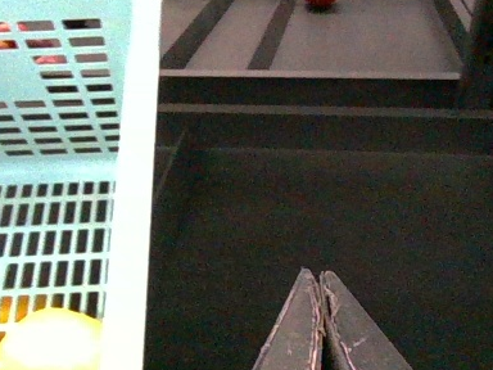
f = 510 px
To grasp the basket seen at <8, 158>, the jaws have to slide left.
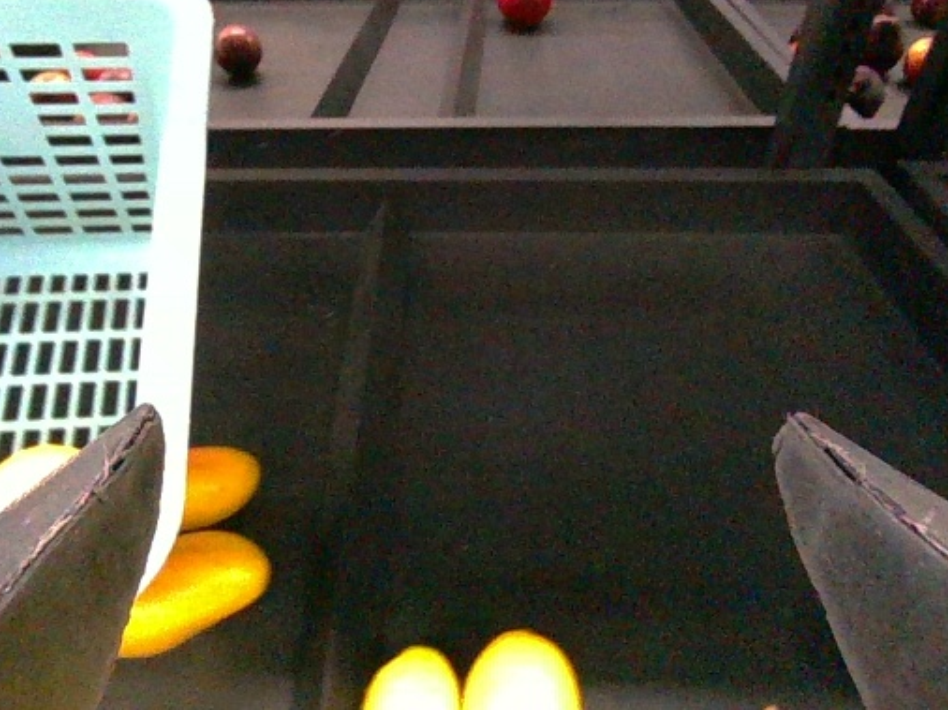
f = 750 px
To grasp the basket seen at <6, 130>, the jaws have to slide left.
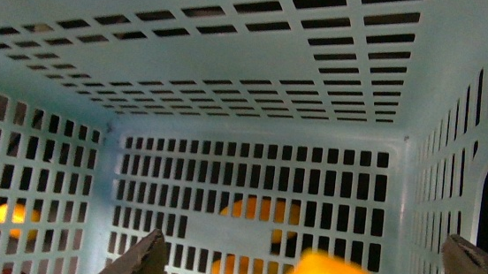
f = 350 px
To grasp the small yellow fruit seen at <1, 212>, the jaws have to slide left.
